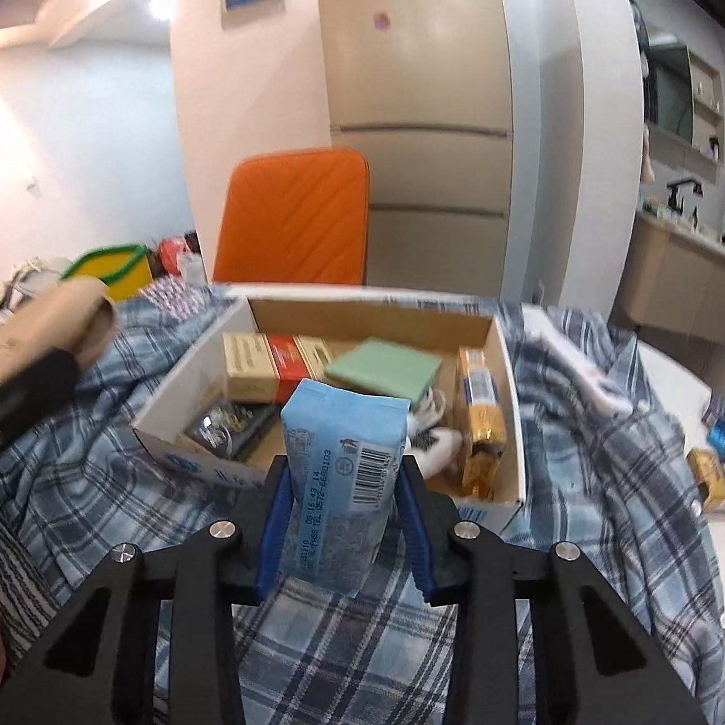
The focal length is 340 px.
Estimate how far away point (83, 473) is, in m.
0.202
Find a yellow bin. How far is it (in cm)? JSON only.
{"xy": [100, 265], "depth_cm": 40.6}
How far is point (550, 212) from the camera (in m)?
1.040
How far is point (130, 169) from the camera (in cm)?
214.3
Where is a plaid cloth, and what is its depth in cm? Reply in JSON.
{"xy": [76, 487], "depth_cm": 19.3}
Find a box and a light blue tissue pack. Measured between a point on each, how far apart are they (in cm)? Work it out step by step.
Box: at (265, 366), depth ≈ 23.4 cm
Light blue tissue pack: at (345, 439), depth ≈ 10.0 cm
Offset in the image plane ≈ 6.1 cm
Depth offset = 23.4 − 10.0 = 13.4 cm
Total distance = √(offset in the image plane² + depth offset²) = √(6.1² + 13.4²) = 14.7 cm
